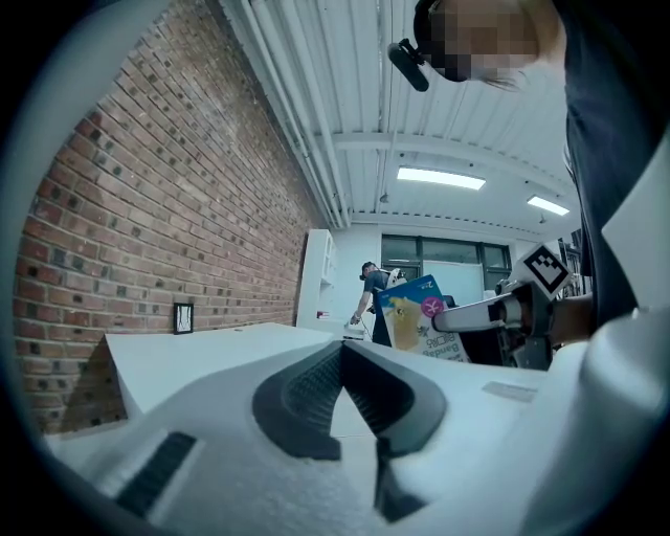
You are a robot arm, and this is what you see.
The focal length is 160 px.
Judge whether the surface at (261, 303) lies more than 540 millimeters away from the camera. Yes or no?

yes

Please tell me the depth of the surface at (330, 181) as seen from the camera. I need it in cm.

208.4

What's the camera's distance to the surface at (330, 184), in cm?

210.4

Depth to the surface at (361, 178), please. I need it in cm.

239.1

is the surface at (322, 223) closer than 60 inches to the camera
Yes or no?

no

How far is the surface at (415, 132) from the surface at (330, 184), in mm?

1302

